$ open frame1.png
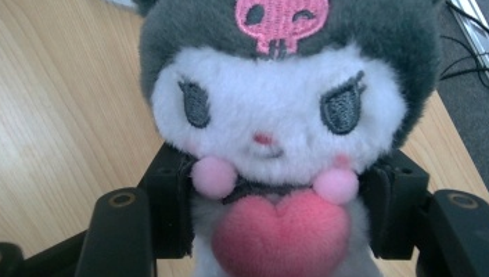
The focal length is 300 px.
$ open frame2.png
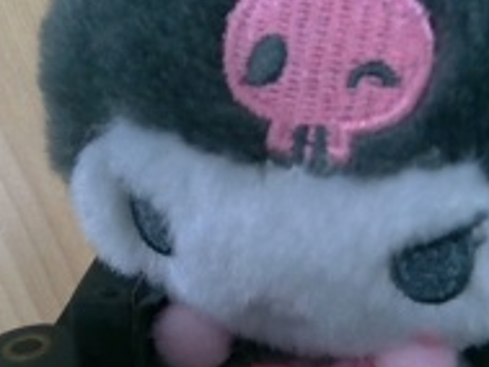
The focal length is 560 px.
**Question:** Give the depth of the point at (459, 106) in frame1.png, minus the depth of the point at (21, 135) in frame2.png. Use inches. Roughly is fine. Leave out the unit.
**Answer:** 29

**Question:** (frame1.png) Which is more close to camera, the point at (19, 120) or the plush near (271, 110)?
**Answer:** plush near (271, 110)

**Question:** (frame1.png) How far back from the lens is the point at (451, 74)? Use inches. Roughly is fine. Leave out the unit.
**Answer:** 39

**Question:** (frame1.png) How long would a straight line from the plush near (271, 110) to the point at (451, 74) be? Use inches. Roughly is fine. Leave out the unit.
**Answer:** 46

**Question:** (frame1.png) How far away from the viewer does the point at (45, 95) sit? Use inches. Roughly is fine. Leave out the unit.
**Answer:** 12

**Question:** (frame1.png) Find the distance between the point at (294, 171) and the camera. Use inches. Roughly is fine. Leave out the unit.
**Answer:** 3

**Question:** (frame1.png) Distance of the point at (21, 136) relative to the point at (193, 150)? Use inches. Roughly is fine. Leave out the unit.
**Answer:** 13

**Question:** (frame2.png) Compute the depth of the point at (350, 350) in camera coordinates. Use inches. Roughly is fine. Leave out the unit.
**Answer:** 3

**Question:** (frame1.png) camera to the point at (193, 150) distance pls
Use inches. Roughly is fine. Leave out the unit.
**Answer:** 3

